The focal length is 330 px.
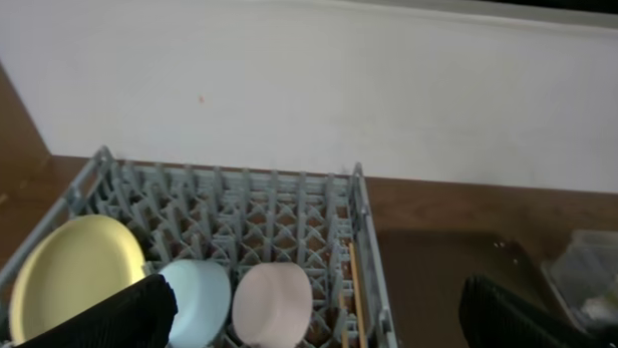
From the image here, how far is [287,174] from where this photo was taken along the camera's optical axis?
2.407 ft

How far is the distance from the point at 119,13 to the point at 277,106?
0.299 metres

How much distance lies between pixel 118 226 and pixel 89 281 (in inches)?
2.88

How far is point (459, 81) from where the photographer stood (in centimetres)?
60.7

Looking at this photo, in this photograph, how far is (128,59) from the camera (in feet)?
1.898

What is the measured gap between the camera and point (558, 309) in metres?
0.536

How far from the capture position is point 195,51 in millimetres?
570

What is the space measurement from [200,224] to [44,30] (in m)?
0.415

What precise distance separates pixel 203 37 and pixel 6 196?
0.480 metres

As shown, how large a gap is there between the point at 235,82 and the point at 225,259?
0.318m

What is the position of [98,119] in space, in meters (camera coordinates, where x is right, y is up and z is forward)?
(-0.422, 0.109, 0.654)

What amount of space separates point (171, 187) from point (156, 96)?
6.88 inches

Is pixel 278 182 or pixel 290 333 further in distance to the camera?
pixel 278 182

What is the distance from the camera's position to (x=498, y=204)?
72.8 cm

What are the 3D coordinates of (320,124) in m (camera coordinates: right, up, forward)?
(0.024, 0.100, 0.665)

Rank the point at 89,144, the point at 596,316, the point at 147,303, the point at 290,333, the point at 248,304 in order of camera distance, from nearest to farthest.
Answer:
the point at 147,303 < the point at 290,333 < the point at 248,304 < the point at 596,316 < the point at 89,144

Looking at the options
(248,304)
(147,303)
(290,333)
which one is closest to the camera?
(147,303)

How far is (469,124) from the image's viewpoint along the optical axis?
0.666 metres

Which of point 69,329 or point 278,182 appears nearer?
point 69,329

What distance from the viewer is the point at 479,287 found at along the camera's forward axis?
84mm

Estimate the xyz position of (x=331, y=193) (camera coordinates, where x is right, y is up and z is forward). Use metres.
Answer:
(0.042, -0.035, 0.608)

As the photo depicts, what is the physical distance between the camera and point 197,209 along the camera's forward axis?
0.618 m

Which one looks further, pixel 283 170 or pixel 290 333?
pixel 283 170
